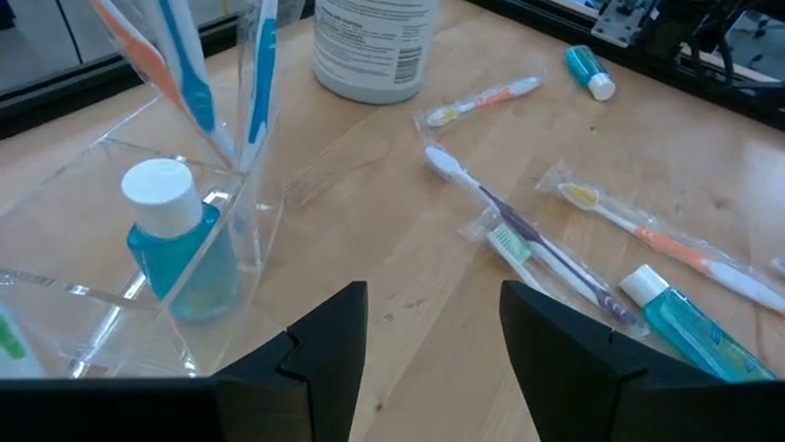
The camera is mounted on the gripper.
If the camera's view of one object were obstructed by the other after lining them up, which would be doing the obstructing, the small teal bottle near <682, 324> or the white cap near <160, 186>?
The white cap.
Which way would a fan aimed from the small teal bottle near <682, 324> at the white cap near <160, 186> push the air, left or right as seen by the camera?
Left.
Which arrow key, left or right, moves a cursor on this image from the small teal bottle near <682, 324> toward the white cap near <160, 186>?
Left.
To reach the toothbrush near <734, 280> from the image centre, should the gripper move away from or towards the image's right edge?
Towards.
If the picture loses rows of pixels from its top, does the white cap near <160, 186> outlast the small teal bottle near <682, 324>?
No.
